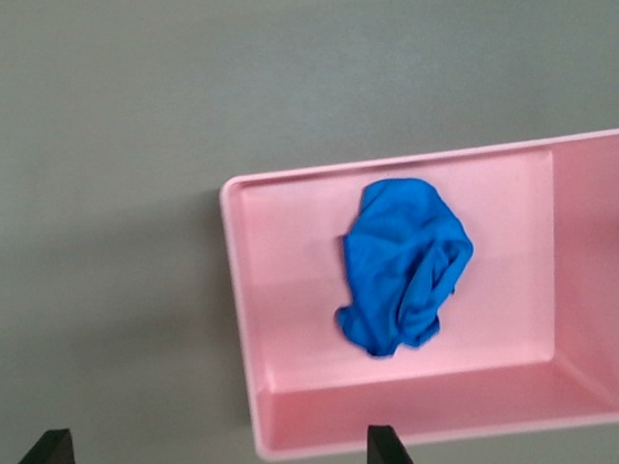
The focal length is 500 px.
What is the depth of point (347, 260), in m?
0.466
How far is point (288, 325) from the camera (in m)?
0.503
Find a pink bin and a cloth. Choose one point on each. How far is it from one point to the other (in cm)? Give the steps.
Pink bin: at (283, 318), depth: about 50.1 cm
Cloth: at (406, 266), depth: about 45.3 cm
Gap in the image plane: about 12.2 cm
Depth gap = 50.1 - 45.3 = 4.8 cm
Total distance = sqrt(gap in the image plane^2 + depth gap^2) = sqrt(12.2^2 + 4.8^2) = 13.1 cm
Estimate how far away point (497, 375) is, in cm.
49.5
